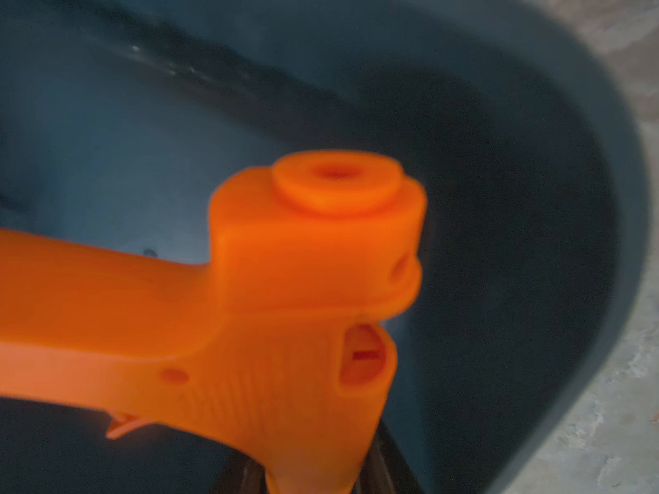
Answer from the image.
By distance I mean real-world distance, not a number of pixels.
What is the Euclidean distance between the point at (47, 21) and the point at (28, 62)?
about 15mm
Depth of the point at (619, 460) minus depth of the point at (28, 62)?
about 83mm
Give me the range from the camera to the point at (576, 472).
about 173mm
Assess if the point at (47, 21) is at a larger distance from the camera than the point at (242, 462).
yes
